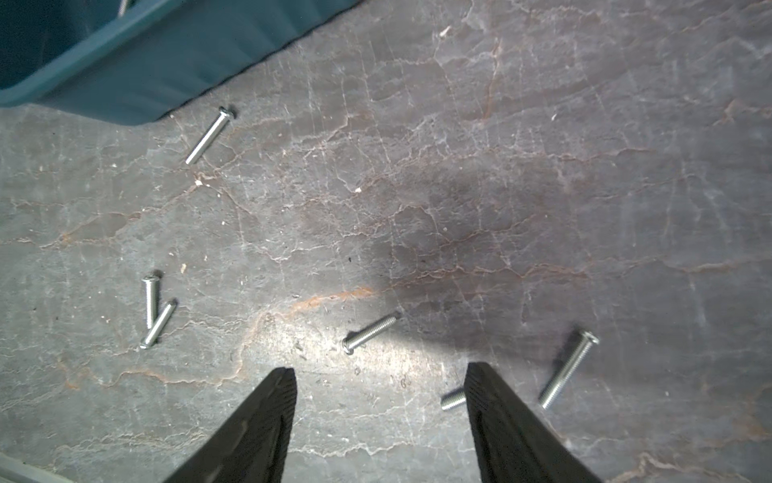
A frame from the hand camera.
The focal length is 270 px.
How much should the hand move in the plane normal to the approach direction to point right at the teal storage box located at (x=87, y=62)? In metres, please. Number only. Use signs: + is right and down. [-0.128, -0.097]
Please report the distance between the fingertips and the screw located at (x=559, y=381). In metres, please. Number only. 0.103
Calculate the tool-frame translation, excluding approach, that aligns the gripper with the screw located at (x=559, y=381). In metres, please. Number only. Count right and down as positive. [0.091, 0.037]
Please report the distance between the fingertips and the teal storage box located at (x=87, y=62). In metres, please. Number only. 0.176
